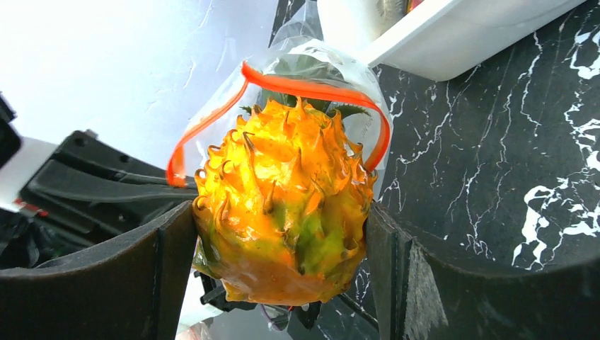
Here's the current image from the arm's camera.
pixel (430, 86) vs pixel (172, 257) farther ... pixel (430, 86)
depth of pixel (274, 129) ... 138 millimetres
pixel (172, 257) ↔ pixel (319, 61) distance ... 125 millimetres
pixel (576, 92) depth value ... 252 millimetres
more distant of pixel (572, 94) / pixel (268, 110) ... pixel (572, 94)
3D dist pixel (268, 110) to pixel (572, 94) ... 267 millimetres
